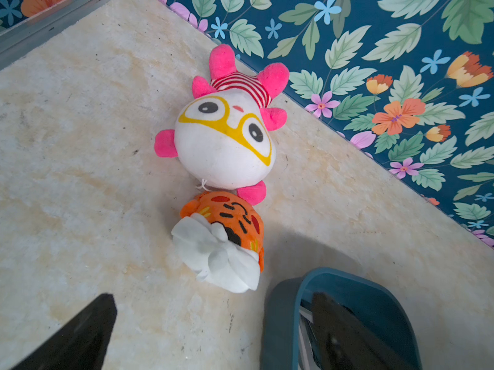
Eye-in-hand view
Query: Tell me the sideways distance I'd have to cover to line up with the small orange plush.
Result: 0.007m right
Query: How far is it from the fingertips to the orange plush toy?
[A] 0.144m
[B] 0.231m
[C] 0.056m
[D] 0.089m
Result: D
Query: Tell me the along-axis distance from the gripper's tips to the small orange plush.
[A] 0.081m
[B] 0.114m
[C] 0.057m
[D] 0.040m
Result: B
